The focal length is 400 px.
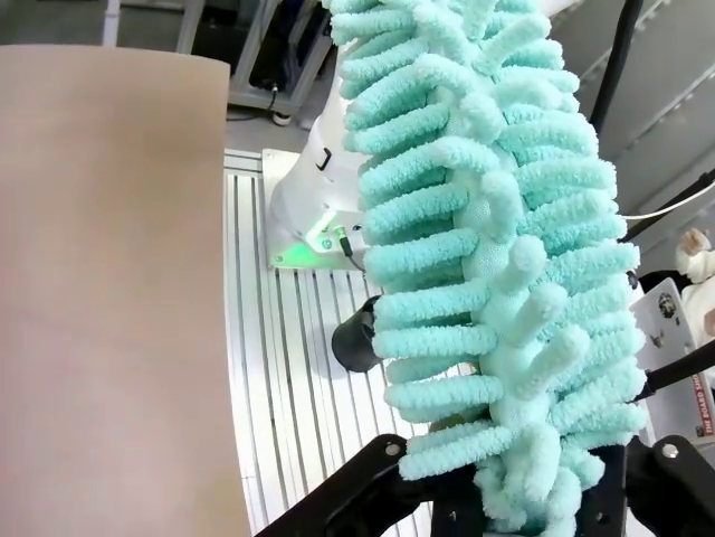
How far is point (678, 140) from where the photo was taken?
1503mm

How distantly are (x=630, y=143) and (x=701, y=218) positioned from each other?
1.822 ft

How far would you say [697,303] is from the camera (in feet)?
3.199

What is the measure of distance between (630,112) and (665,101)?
0.223 meters

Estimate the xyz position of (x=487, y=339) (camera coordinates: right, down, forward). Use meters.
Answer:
(0.025, 0.010, 0.081)

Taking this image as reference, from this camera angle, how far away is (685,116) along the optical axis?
1.441 meters

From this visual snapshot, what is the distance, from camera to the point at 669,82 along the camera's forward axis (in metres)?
1.464

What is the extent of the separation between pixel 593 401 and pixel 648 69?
2396 millimetres

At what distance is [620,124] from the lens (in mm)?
1763

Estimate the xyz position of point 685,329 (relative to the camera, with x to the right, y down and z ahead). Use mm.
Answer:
(610, 76, 598)

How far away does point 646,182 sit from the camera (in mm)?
1698

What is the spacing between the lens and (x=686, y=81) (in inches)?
54.45

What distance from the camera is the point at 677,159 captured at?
5.021 ft

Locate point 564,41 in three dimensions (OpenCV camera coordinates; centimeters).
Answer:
(120.9, -150.4, 191.9)

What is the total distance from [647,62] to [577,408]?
2.417m

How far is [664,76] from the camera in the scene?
1.480 meters
